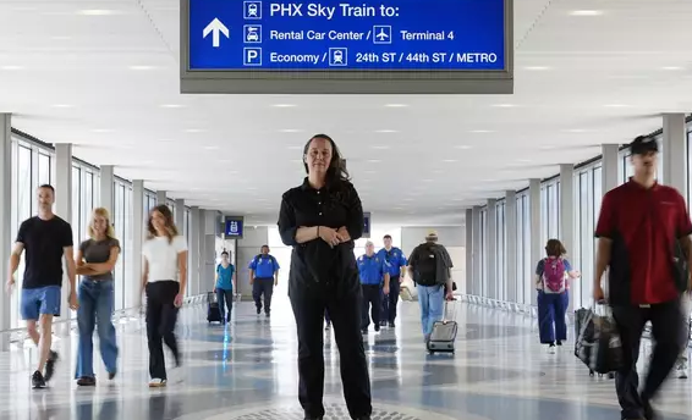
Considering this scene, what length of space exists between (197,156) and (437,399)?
17316 millimetres

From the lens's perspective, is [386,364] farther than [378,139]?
No

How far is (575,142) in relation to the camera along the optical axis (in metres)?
22.3

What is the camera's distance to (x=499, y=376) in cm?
1068

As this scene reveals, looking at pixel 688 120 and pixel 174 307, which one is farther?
pixel 688 120

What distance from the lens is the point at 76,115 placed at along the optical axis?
18.2 m

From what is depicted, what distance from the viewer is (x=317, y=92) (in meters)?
8.17

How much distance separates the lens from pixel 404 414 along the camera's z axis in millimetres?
7476

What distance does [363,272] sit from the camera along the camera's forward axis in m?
19.5

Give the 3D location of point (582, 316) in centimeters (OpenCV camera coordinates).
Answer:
(252, 114, 1126)

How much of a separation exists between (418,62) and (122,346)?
9930 millimetres

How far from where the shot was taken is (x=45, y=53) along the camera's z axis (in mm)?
12653

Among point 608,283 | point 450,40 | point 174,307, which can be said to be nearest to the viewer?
point 608,283

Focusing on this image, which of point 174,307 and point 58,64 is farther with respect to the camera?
point 58,64

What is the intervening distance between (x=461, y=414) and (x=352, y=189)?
1941mm

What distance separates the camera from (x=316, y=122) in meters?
18.8

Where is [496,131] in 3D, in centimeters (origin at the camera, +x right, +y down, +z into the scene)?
(288, -150, 2019)

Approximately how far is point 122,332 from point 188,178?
10.1 metres

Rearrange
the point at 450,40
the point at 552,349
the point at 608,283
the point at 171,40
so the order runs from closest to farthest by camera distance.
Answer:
the point at 608,283 < the point at 450,40 < the point at 171,40 < the point at 552,349

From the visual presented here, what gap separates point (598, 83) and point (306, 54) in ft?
25.1

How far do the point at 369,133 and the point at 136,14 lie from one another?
1016cm

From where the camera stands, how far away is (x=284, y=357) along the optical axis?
13.3 meters

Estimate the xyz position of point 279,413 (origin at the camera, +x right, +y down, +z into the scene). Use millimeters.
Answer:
(-477, 1456, 7575)
